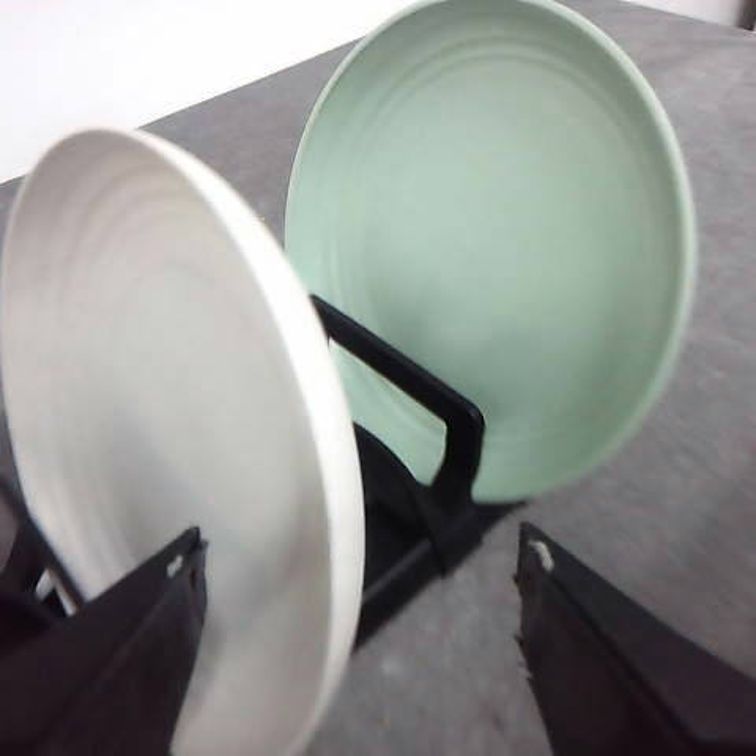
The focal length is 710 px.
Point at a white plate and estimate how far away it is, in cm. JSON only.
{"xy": [174, 394], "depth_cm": 24.5}
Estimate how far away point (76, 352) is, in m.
0.273
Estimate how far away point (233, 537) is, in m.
0.235
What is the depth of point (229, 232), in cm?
16.7
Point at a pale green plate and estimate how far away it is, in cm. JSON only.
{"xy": [492, 208], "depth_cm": 30.1}
